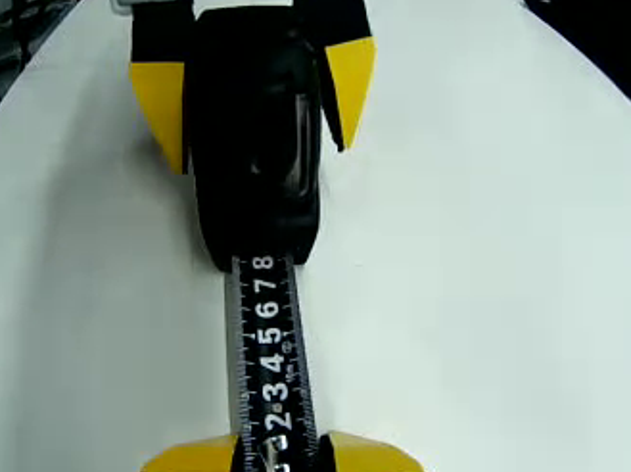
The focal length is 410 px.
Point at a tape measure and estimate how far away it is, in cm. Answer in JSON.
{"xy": [279, 432], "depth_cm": 11.6}
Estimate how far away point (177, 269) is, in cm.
16.5
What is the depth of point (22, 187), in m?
0.201
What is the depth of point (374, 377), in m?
0.136
